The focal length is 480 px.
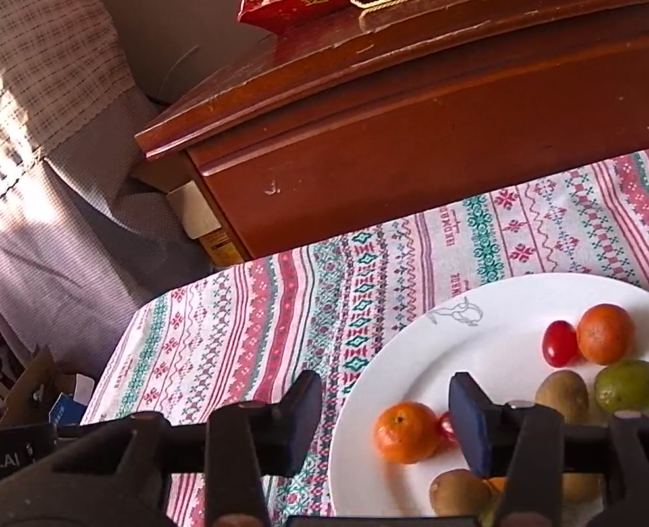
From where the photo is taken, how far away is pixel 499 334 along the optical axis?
0.269 metres

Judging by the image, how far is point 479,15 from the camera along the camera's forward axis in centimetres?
27.8

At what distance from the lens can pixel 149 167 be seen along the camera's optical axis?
64.4cm

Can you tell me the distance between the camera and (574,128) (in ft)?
1.065

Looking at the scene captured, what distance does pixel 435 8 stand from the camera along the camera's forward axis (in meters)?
0.290

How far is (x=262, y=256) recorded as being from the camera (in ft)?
1.408

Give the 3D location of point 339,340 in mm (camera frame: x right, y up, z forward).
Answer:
(10, -52, 330)

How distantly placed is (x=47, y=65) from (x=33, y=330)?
0.370 metres

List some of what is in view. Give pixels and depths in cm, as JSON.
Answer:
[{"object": "green lime-like fruit", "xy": [628, 385], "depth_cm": 18.3}]

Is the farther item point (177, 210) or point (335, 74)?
point (177, 210)

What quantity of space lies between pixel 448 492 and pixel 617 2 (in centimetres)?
31.1

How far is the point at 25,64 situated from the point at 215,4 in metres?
0.345

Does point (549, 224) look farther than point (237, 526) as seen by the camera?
Yes

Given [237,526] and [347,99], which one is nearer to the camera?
[237,526]

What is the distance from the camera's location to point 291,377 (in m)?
0.326

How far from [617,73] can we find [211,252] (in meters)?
0.534

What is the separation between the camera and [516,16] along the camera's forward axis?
27.2cm

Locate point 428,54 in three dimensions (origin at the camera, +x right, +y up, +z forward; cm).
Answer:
(6.7, 14.1, 30.5)
